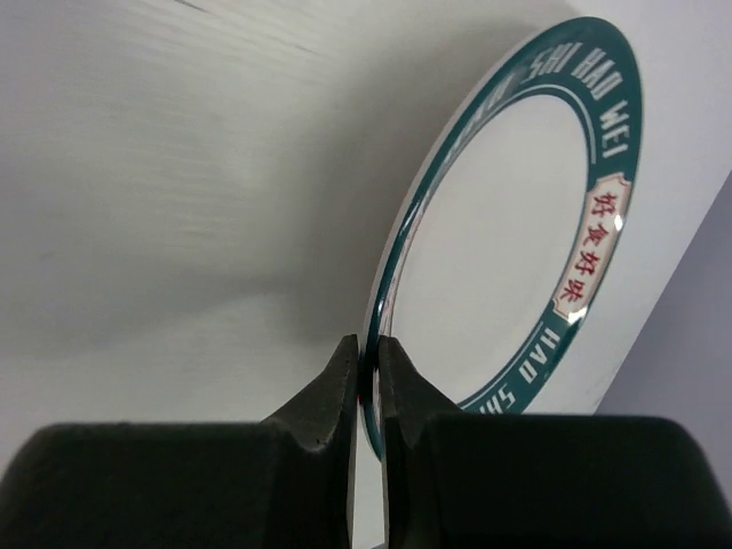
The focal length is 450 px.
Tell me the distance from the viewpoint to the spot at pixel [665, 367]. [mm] 417
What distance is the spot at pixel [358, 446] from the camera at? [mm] 236
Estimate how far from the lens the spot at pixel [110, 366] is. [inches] 5.8
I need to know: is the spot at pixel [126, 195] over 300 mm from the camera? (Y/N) N
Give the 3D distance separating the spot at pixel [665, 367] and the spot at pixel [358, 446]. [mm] 335
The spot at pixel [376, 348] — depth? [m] 0.135
